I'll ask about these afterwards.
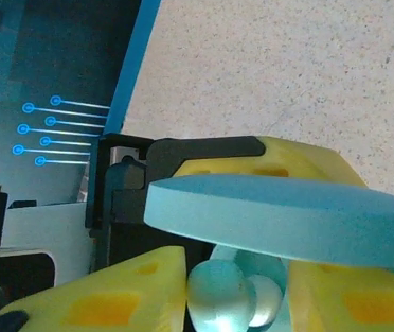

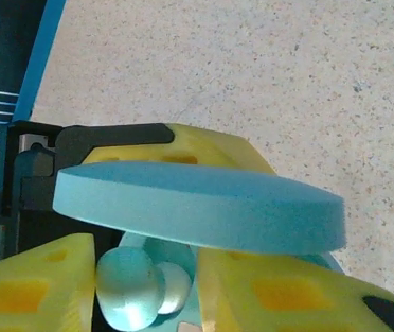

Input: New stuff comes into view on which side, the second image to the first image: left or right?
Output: Left.
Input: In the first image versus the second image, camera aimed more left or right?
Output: Left.
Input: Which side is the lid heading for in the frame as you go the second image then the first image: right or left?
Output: Right.
